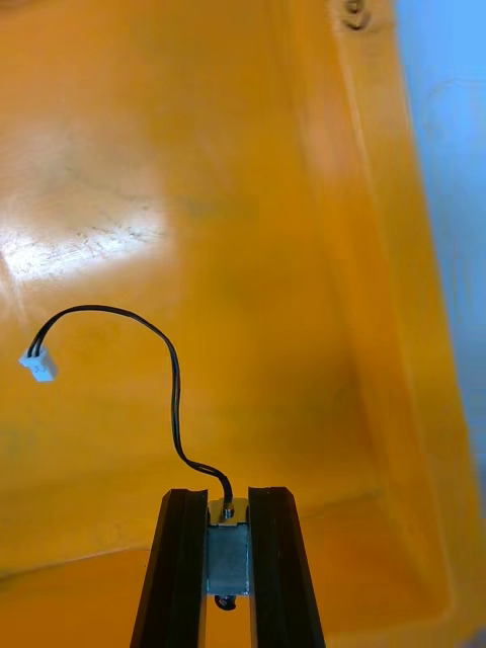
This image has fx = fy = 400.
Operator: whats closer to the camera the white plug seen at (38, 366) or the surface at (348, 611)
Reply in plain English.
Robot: The surface at (348, 611) is closest.
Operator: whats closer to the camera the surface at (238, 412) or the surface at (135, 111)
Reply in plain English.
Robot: The surface at (135, 111) is closest.
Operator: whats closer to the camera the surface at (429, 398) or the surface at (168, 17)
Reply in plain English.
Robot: The surface at (429, 398) is closest.
